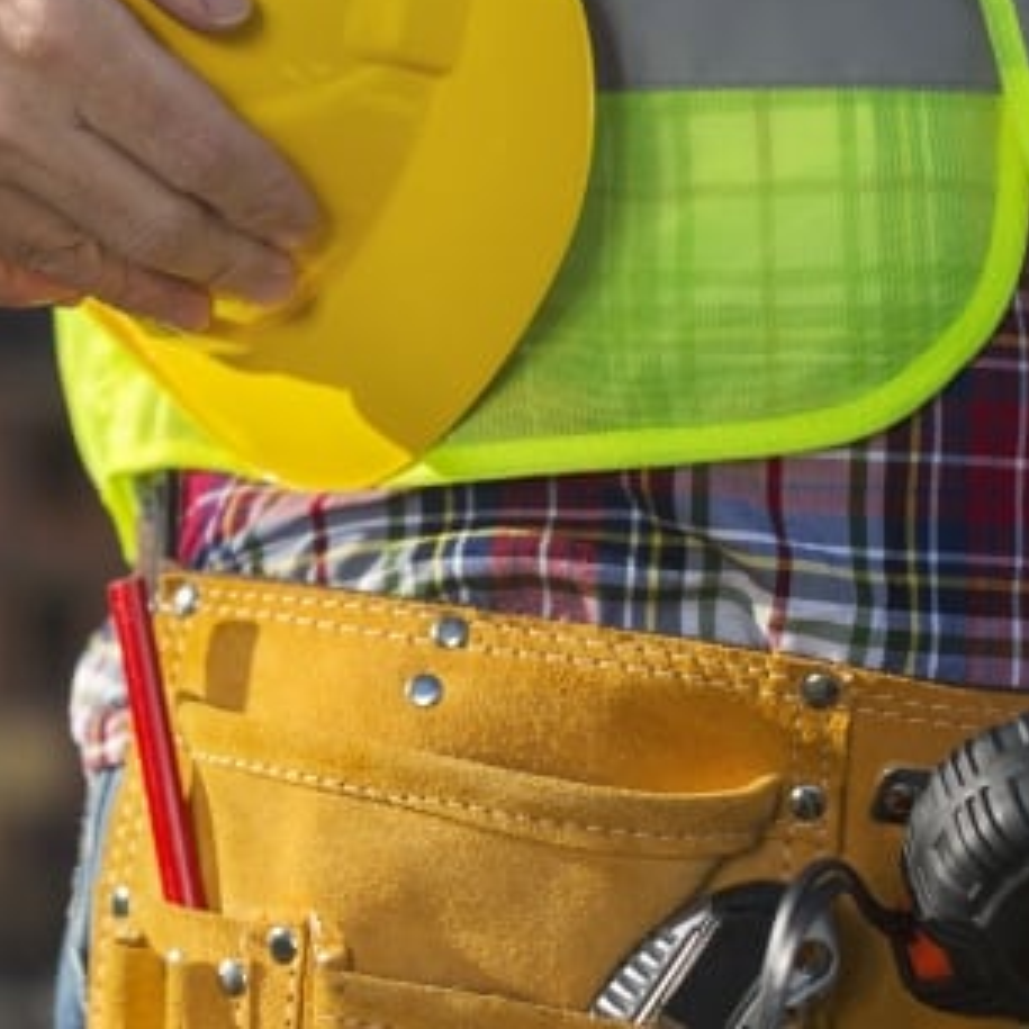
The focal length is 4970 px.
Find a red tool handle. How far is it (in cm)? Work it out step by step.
Pixel: (156, 743)
Edge pixels: (123, 578), (187, 905)
Size in pixels = √((187 − 123)² + (905 − 578)²) = 333 px
Real size ≈ 9.2 cm
Distance from the camera = focal length × real size ÷ size in pixels = 4970 × 9.2 ÷ 333 = 137.3 cm
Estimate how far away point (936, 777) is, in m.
1.28
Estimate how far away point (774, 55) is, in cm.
135.1
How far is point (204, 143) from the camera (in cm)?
133.5
